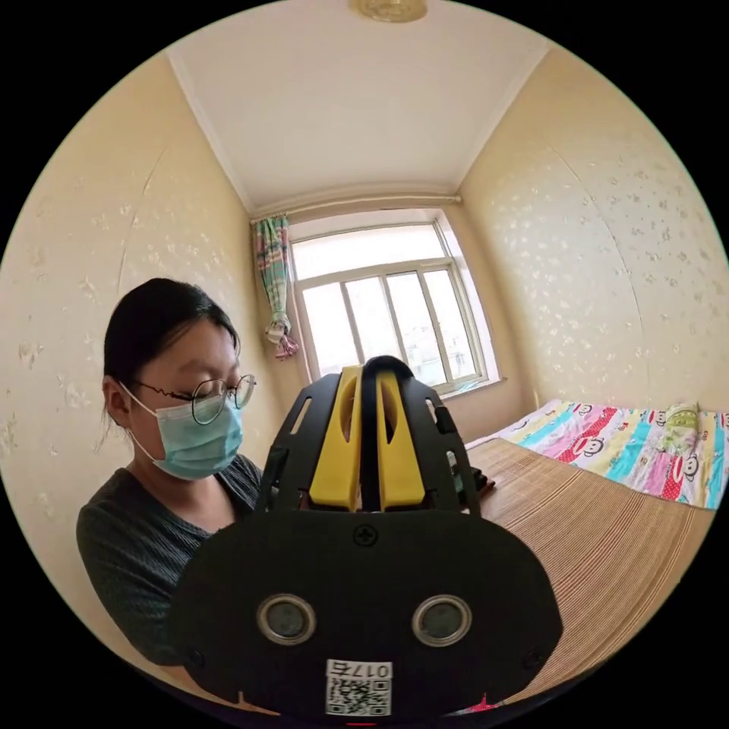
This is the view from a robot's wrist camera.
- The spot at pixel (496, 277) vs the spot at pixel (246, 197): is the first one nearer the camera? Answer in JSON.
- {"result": false}
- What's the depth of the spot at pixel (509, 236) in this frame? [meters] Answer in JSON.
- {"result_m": 1.43}
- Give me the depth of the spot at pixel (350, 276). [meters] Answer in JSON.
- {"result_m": 1.94}
